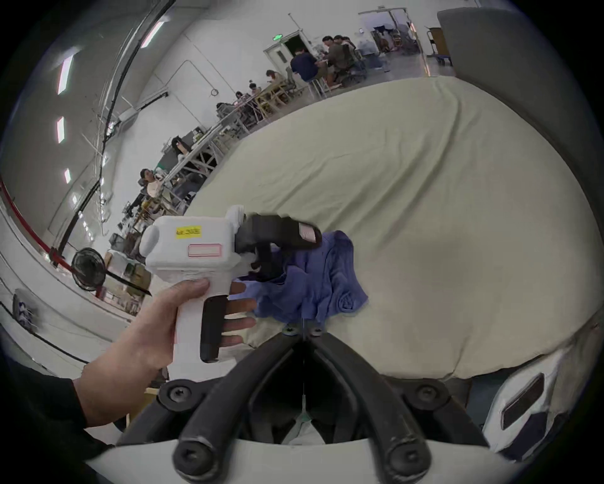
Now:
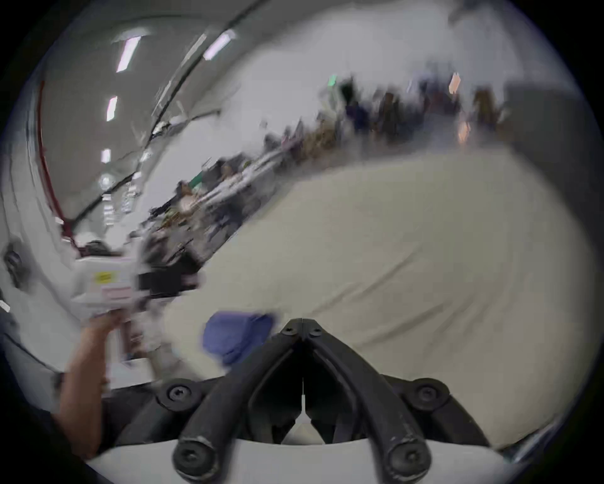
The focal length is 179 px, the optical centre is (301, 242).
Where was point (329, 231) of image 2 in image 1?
[264, 170]
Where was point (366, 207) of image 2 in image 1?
[300, 141]
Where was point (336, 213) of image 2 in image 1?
[273, 154]
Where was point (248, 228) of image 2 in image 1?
[205, 191]
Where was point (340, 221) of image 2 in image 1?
[275, 159]
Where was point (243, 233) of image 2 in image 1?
[201, 197]
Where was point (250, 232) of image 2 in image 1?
[206, 194]
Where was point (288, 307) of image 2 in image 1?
hidden
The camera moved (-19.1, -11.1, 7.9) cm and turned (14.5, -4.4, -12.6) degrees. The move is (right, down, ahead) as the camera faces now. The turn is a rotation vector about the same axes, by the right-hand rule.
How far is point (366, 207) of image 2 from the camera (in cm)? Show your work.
In image 1: (300, 141)
Lens distortion: too large to triangulate
Depth by eye: about 92.3 cm
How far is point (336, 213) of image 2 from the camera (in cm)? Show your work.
In image 1: (273, 154)
Lens distortion: too large to triangulate
Depth by eye: about 97.9 cm
